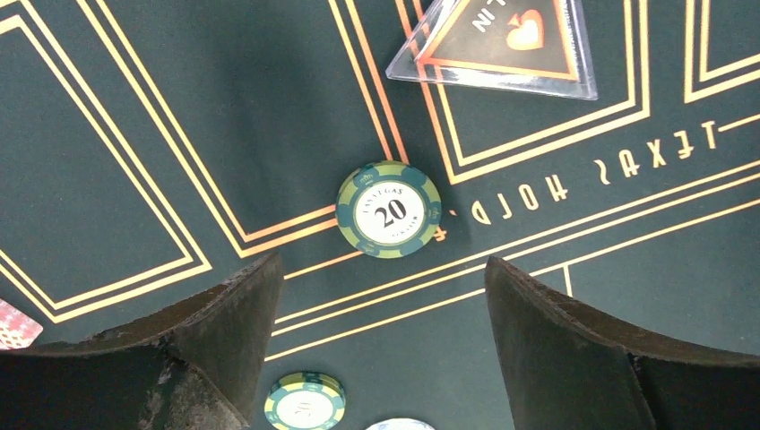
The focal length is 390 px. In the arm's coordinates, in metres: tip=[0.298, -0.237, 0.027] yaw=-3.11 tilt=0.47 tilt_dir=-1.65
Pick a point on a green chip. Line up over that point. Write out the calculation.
Green chip: pixel (389, 199)
Spot straight below the gripper: (382, 254)
Offset right in the image ≈ 0.003 m
Offset up in the image ≈ 0.023 m
Image right, in the arm's axes = (cos(yaw), sin(yaw)) = (cos(-3.11), sin(-3.11)) = (-1.000, -0.032)
Image up, in the arm's axes = (-sin(yaw), cos(yaw)) = (0.032, -1.000)
Move = offset right * image right + offset up * image up = 0.003 * (-1.000, -0.032) + 0.023 * (0.032, -1.000) = (-0.002, -0.023) m
New position = tip + move = (0.298, -0.237) + (-0.002, -0.023) = (0.296, -0.260) m
Length of the move = sqrt((-0.002)^2 + (-0.023)^2) = 0.023 m
Lined up already (within 0.02 m)? 0.023 >= 0.02, so no
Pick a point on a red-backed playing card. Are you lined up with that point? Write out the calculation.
Red-backed playing card: pixel (20, 327)
Spot straight below the gripper: (382, 254)
Offset right in the image ≈ -0.153 m
Offset up in the image ≈ -0.034 m
Image right, in the arm's axes = (cos(yaw), sin(yaw)) = (cos(-3.11), sin(-3.11)) = (-1.000, -0.032)
Image up, in the arm's axes = (-sin(yaw), cos(yaw)) = (0.032, -1.000)
Move = offset right * image right + offset up * image up = -0.153 * (-1.000, -0.032) + (-0.034) * (0.032, -1.000) = (0.152, 0.039) m
New position = tip + move = (0.298, -0.237) + (0.152, 0.039) = (0.450, -0.198) m
Length of the move = sqrt(0.152^2 + 0.039^2) = 0.157 m
Lined up (within 0.02 m)? 0.157 >= 0.02, so no
